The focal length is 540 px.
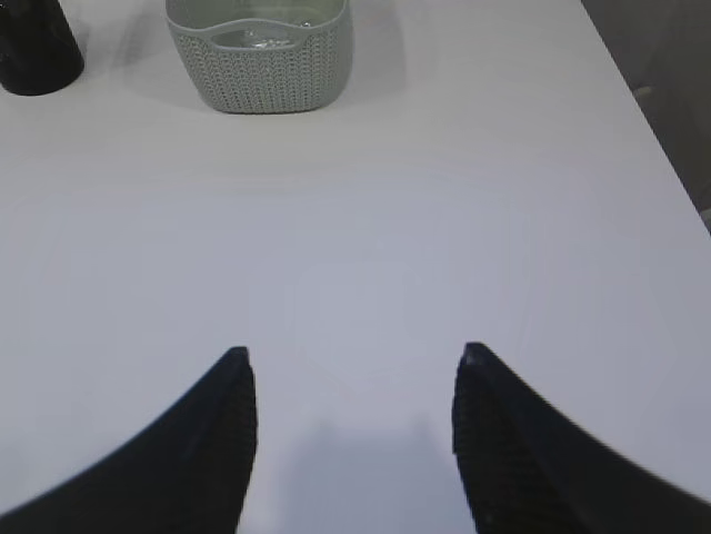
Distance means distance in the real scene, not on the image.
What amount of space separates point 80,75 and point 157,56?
0.076 m

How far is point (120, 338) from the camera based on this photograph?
1.203ft

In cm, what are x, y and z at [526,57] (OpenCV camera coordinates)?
(17.2, -19.3, 56.2)

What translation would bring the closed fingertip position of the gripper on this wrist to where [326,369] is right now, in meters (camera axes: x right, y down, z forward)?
(-0.019, 0.055, 0.232)

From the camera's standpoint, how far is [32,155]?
473mm

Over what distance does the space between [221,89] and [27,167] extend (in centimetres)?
17.6

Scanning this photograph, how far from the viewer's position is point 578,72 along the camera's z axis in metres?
0.546

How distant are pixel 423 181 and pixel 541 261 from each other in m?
0.116

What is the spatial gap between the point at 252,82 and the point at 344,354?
9.97 inches

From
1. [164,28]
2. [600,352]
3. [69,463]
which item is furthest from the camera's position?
[164,28]

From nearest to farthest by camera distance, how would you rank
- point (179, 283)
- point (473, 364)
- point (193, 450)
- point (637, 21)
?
1. point (193, 450)
2. point (473, 364)
3. point (179, 283)
4. point (637, 21)

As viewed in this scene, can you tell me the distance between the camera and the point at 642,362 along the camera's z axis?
358 millimetres

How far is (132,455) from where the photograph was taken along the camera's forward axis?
0.077 metres

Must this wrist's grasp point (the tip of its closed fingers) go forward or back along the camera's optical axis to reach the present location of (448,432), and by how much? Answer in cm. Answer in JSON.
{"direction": "forward", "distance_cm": 20.9}

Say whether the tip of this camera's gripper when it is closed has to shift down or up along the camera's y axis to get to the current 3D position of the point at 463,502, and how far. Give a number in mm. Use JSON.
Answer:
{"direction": "down", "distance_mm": 118}

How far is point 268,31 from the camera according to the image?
43.2cm

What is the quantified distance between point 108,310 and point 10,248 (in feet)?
0.337

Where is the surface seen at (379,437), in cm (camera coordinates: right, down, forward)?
(1.3, 11.5, 32.7)

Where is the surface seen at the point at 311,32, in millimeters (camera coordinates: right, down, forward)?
(-37, -168, 433)

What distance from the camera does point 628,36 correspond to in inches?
30.70

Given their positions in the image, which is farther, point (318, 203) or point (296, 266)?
point (318, 203)

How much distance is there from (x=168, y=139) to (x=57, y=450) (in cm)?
27.0

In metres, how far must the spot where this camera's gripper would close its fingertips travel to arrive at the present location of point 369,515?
0.219

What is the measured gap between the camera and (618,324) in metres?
0.375

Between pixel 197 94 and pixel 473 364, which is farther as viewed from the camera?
pixel 197 94

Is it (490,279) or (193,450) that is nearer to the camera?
(193,450)

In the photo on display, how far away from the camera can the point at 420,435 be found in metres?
0.328
